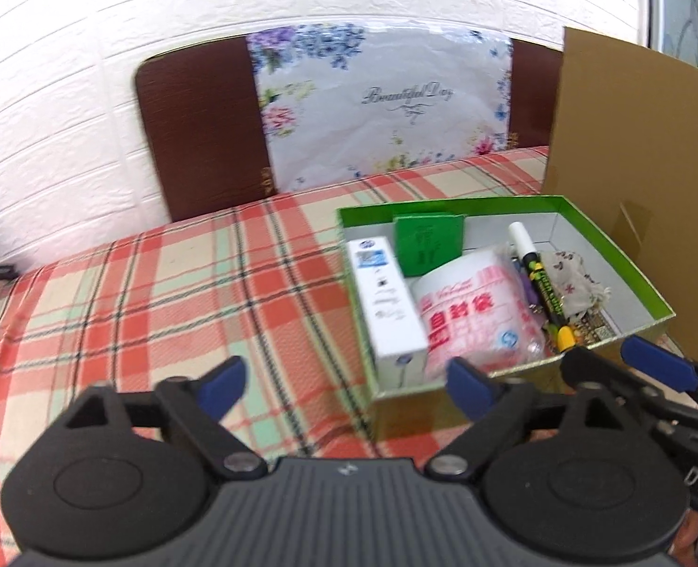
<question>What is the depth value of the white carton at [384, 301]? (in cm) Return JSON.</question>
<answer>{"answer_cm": 23}</answer>
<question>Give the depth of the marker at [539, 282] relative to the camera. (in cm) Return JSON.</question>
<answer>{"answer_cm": 26}</answer>
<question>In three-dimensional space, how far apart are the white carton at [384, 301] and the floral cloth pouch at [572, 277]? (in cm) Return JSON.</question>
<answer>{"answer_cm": 17}</answer>
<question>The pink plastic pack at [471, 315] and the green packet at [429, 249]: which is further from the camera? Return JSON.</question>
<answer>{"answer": "green packet"}</answer>
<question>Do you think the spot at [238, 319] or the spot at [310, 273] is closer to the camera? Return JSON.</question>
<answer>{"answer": "spot at [238, 319]"}</answer>
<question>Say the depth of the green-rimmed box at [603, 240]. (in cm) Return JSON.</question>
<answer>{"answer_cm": 29}</answer>
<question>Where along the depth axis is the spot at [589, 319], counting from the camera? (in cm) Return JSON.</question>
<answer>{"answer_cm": 27}</answer>
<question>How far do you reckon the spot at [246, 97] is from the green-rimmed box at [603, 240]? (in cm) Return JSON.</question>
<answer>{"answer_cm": 47}</answer>
